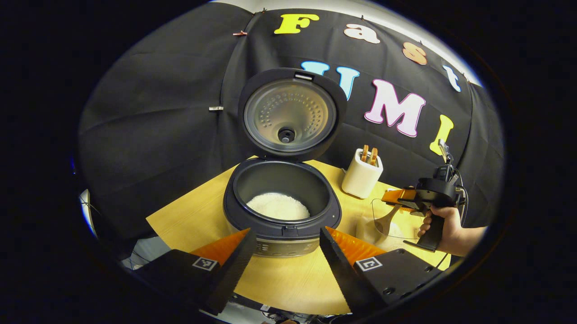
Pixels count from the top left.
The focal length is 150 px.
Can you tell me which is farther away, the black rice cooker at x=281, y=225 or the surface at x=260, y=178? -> surface at x=260, y=178
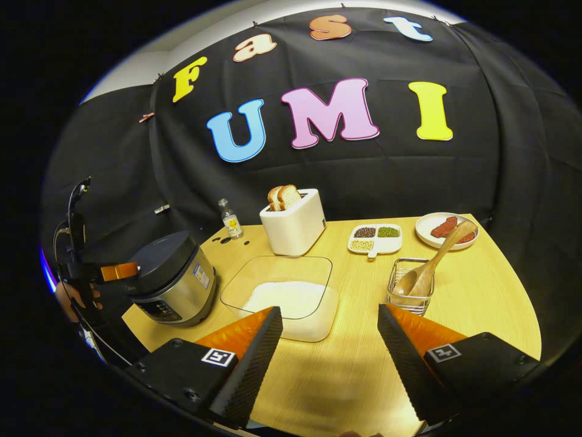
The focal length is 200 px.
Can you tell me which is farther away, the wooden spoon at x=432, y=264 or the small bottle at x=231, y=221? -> small bottle
